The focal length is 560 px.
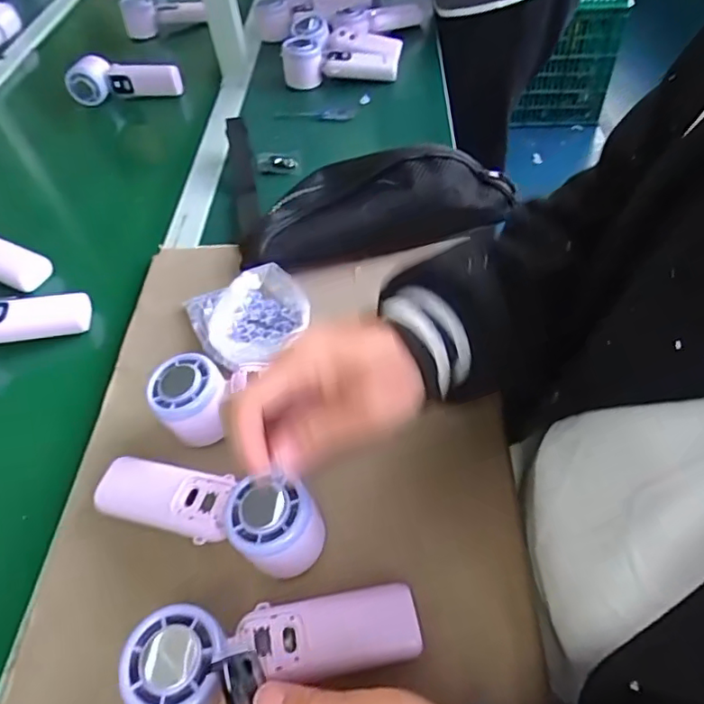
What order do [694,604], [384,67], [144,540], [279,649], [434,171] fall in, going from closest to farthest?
[694,604] → [279,649] → [144,540] → [434,171] → [384,67]

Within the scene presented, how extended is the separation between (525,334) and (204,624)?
0.858 ft

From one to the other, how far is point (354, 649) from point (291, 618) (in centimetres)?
4.1

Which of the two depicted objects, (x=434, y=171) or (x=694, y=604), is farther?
(x=434, y=171)

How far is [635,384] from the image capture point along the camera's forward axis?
0.884ft

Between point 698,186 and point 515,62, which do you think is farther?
point 515,62

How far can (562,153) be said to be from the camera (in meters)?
1.98

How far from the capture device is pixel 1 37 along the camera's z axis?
1004 mm

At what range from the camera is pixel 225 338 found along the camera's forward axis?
0.49 m

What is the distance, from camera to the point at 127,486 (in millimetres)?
406

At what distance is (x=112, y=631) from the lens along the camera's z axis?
36.6 cm

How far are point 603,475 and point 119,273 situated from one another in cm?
123.3

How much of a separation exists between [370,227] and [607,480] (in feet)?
1.12

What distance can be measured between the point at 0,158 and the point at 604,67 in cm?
188.3

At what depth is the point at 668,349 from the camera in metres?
0.25

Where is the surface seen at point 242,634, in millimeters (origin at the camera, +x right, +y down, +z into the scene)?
(-64, 165, 333)

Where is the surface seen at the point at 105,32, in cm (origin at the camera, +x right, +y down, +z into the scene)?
(-50.1, -64.8, 111.3)

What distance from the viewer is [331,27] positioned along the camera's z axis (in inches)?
33.91

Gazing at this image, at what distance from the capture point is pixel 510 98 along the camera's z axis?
0.99 meters

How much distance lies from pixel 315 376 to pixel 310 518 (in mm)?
109

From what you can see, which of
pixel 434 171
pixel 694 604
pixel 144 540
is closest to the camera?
pixel 694 604

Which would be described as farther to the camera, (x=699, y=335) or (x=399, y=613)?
(x=399, y=613)

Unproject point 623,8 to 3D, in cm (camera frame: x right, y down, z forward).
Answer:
(86.7, -109.7, 173.0)
